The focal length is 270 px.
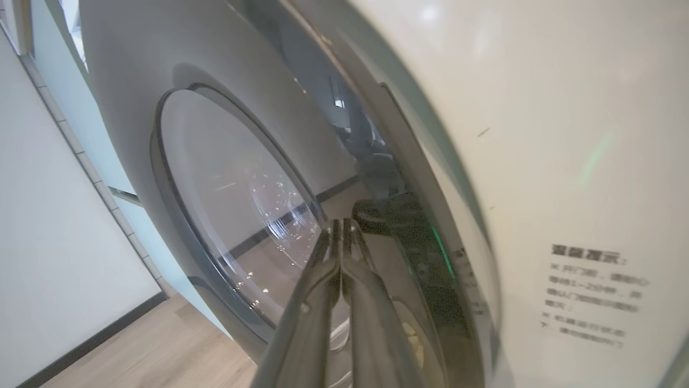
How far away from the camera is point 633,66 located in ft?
0.180

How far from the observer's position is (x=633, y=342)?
0.264 ft

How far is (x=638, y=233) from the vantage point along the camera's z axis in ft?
0.219

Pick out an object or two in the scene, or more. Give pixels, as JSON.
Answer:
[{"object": "glass", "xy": [231, 189]}]

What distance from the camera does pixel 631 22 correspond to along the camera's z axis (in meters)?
0.052
